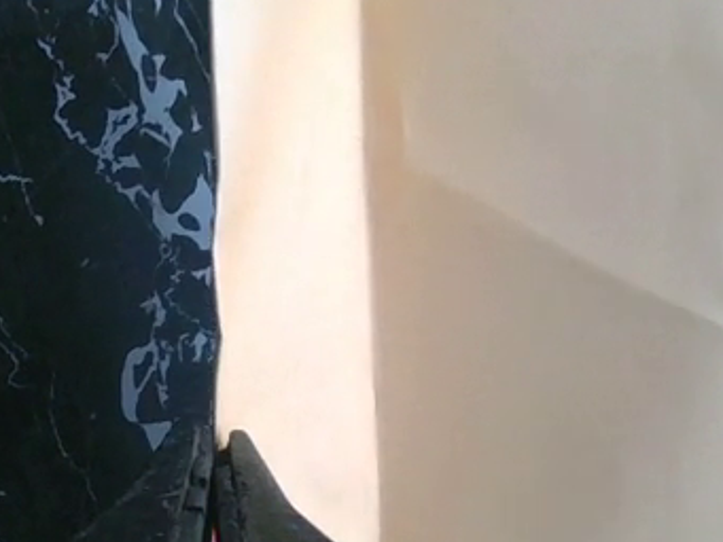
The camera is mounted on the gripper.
true distance the surface at (632, 134) to the surface at (630, 176) = 0.8 cm.
the surface at (520, 418) z distance from camera = 18.2 cm.
distance from camera to the surface at (179, 115) = 25.9 cm.
estimated depth of the surface at (431, 373) = 18.3 cm.
